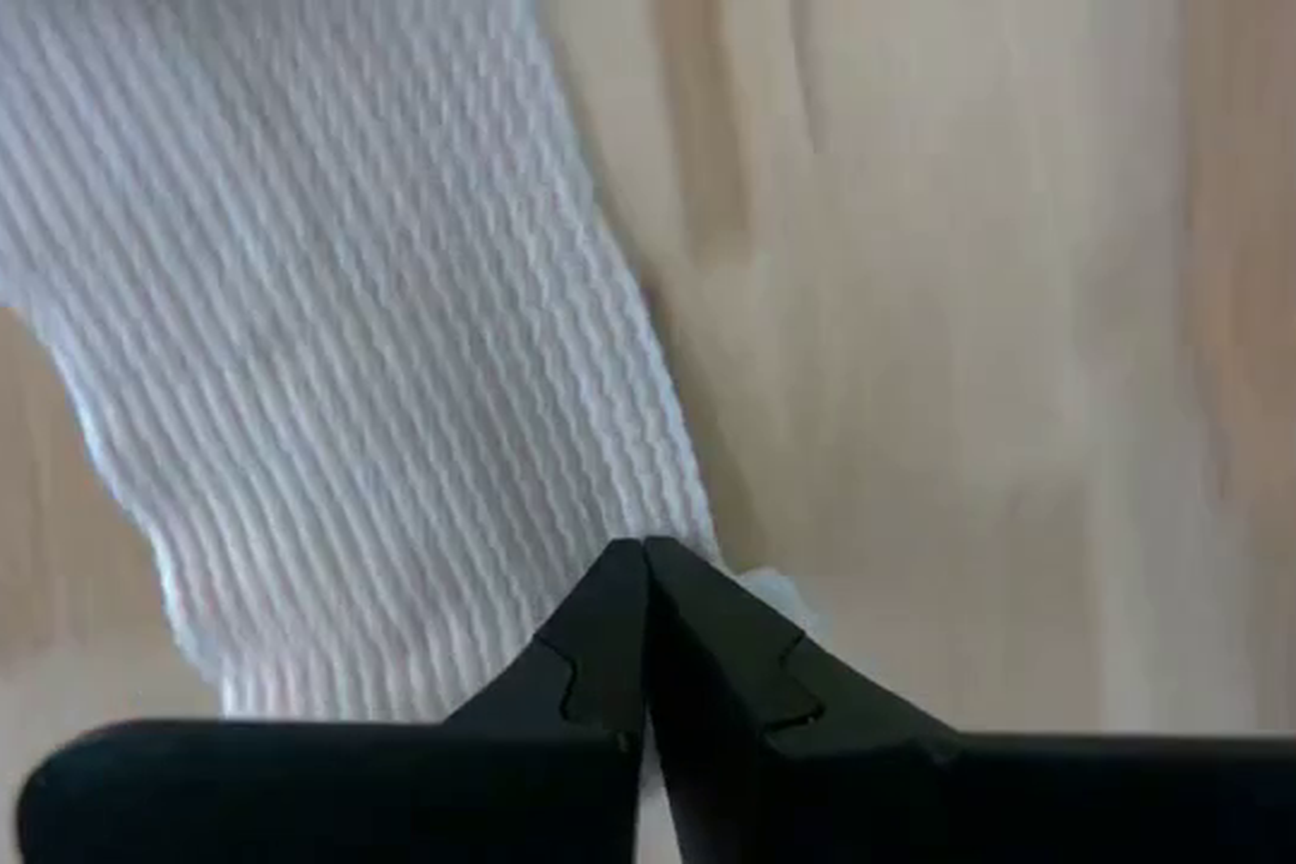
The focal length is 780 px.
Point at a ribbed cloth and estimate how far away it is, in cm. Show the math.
Position in the image: (267, 181)
Edge pixels: (70, 392), (565, 106)
Apparent size = √((565 - 70)² + (392 - 106)²) = 572 px
Real size ≈ 7.6 cm
Depth = focal length × real size / apparent size = 780 × 7.6 / 572 = 10.4 cm
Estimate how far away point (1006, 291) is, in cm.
11.3
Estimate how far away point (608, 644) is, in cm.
7.2
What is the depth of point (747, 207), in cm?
10.8
